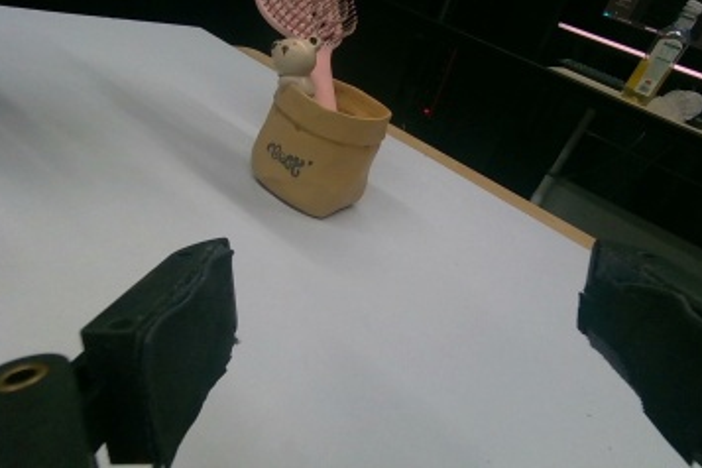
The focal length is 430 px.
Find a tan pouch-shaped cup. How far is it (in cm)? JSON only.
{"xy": [317, 144], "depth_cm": 26.9}
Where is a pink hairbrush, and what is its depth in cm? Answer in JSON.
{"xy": [303, 16], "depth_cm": 29.7}
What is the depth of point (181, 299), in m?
0.07
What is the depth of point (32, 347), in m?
0.16
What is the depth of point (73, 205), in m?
0.23
